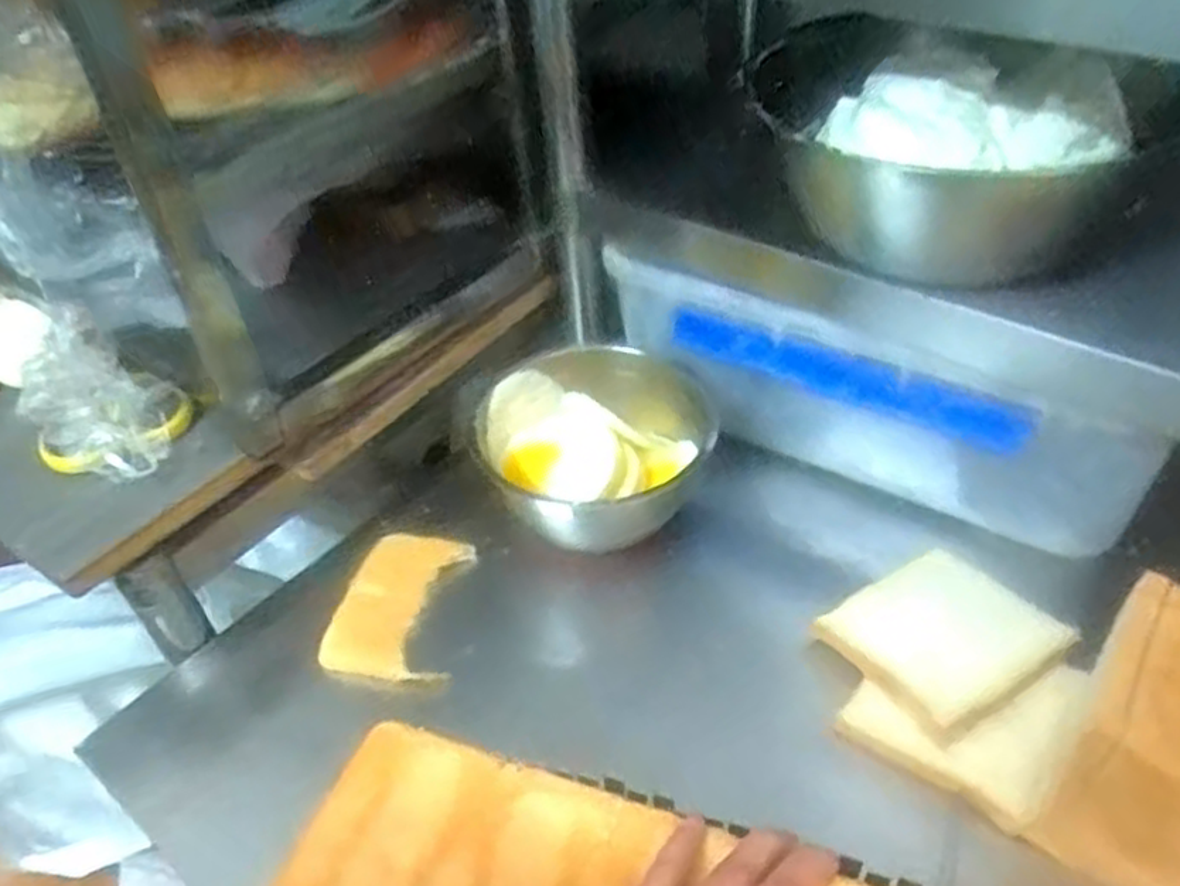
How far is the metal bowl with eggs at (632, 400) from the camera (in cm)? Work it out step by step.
Edge pixels: (453, 432), (718, 432)
Physical span ≈ 19.9 cm
Span in pixels = 718 - 453 = 265 px
Focal length ≈ 940 px
Depth = focal length × physical span / span in pixels = 940 × 19.9 / 265 = 70.6 cm
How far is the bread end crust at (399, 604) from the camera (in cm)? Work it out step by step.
Edge pixels: (418, 534), (378, 680)
Physical span ≈ 10.7 cm
Span in pixels = √((418 - 378)² + (680 - 534)²) = 151 px
Depth = focal length × physical span / span in pixels = 940 × 10.7 / 151 = 66.6 cm
